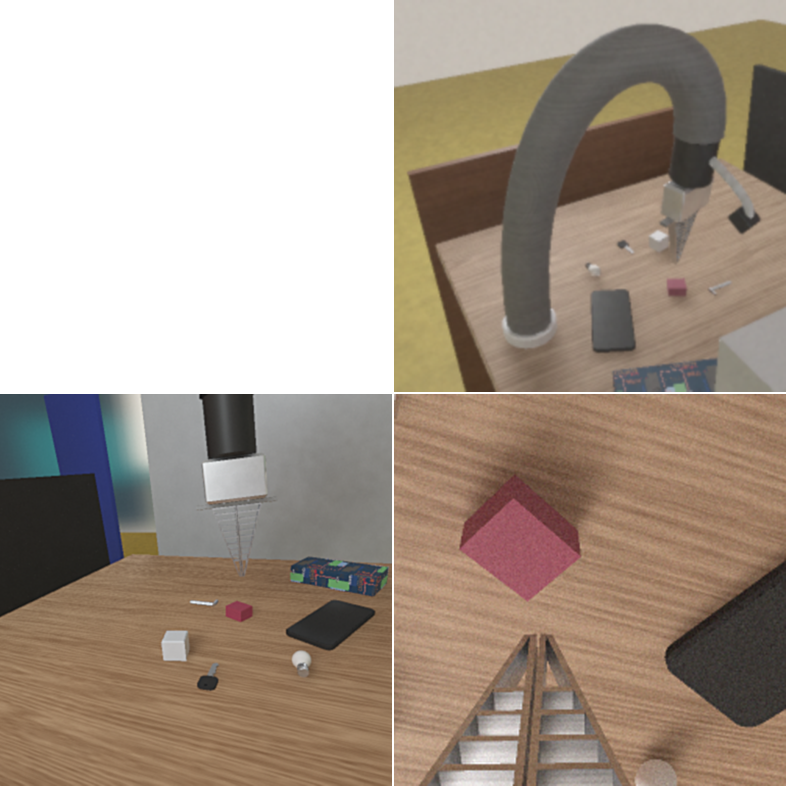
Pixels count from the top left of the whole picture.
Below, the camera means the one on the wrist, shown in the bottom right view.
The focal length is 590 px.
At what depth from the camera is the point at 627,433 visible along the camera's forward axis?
20.4cm

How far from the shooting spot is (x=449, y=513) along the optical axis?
0.22 m

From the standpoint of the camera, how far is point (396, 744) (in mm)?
286

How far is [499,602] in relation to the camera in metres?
0.24

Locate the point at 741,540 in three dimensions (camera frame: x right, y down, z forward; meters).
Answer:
(0.059, -0.019, 0.233)

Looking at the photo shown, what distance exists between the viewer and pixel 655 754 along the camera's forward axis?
1.000 feet

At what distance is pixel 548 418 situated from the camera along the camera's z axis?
19.9 cm

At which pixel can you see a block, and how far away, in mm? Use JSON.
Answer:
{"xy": [521, 540], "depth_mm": 204}

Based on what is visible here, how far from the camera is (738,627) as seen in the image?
24.8cm

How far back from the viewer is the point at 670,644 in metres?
0.26

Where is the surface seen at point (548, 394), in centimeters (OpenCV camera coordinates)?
(-1.4, -6.3, 19.5)

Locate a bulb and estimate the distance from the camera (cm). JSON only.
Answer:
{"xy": [655, 785], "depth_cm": 29.0}
